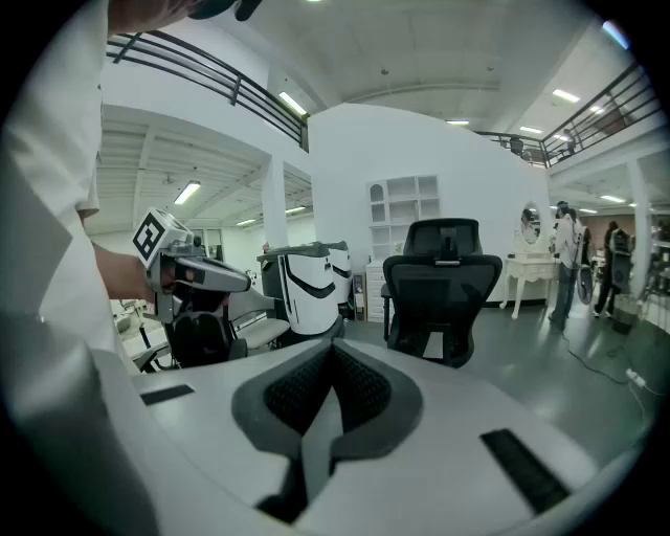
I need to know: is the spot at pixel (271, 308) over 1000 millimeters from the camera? yes
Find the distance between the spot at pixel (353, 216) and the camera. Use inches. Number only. 96
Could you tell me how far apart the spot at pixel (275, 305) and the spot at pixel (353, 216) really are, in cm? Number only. 176
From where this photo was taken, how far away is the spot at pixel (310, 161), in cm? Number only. 267
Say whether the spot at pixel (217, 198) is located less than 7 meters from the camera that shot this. yes
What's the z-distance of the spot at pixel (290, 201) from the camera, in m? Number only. 4.45
